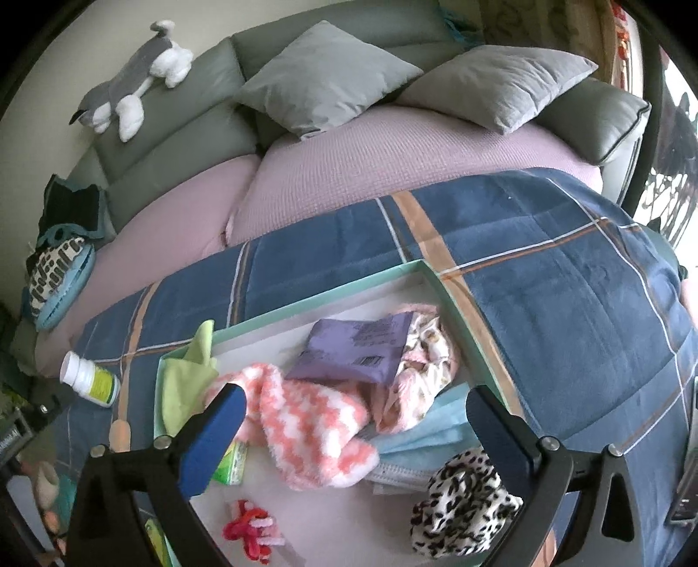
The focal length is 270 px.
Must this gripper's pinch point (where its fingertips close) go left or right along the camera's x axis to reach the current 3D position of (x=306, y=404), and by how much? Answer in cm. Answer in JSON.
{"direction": "left", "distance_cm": 3.0}

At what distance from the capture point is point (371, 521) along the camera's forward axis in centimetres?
13.8

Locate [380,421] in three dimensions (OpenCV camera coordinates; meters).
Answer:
(0.016, 0.067, 0.146)

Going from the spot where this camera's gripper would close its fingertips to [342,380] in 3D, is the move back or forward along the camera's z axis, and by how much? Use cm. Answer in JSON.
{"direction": "forward", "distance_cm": 3.9}

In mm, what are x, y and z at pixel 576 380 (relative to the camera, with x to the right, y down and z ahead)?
(166, 54, 143)

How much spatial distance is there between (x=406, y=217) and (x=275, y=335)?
0.193 metres

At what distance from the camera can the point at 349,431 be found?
140 millimetres

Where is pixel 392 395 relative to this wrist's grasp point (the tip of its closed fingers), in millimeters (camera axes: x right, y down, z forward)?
(21, 14, 19)

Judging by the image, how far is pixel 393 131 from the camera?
432 millimetres

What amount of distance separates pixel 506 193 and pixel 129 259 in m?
0.782

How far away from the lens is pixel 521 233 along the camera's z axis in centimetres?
22.9

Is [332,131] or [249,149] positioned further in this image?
[249,149]

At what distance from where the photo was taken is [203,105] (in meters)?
0.618

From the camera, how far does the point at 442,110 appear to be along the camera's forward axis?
43.5 centimetres

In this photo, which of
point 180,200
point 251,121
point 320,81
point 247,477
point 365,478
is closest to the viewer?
point 365,478

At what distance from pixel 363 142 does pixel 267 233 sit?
0.259m

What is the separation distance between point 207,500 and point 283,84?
0.802 m

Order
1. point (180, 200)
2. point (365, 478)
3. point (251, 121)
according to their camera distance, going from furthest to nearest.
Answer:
point (251, 121)
point (180, 200)
point (365, 478)

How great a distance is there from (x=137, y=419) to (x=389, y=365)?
310 millimetres

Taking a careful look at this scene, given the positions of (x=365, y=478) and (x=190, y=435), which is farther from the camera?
(x=365, y=478)

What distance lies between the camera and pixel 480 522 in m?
0.088

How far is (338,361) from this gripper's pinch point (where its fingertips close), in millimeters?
47

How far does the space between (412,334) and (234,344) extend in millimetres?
165

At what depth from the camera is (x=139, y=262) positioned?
1.508 ft

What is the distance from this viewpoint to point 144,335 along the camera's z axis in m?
0.300

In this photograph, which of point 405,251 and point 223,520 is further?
point 405,251

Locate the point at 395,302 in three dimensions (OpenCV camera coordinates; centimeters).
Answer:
(3.6, -0.4, 22.8)
